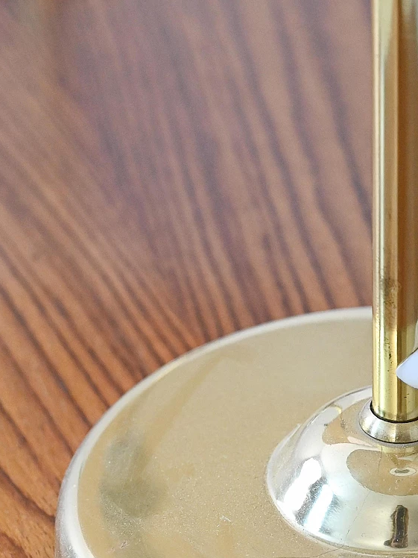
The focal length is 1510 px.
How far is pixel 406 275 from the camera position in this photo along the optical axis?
0.40 metres

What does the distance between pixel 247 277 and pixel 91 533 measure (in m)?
0.16

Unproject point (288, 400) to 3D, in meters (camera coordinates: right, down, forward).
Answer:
(0.02, 0.04, 0.47)

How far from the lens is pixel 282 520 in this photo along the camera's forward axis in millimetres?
421

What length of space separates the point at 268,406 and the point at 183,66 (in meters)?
0.26

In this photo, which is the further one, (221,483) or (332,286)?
(332,286)

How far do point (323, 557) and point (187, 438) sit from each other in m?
0.07

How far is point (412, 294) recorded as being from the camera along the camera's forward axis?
1.33 feet

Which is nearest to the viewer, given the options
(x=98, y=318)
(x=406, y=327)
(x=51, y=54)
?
(x=406, y=327)

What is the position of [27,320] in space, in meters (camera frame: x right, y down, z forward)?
(-0.07, 0.02, 0.55)

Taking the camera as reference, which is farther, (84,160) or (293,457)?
(84,160)

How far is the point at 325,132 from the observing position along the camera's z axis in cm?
64

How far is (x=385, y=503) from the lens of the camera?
1.34ft

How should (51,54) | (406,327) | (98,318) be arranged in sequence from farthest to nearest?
(51,54)
(98,318)
(406,327)

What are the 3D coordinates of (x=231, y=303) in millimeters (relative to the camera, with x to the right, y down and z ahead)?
(8, 9, 545)

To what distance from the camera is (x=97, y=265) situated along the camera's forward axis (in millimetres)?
577

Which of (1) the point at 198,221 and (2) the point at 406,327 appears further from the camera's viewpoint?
(1) the point at 198,221

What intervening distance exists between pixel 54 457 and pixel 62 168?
7.2 inches

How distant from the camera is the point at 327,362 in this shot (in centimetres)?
48

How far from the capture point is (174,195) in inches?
24.0

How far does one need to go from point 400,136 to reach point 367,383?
11cm

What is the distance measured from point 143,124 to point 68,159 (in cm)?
4

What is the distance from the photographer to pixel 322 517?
1.36 ft
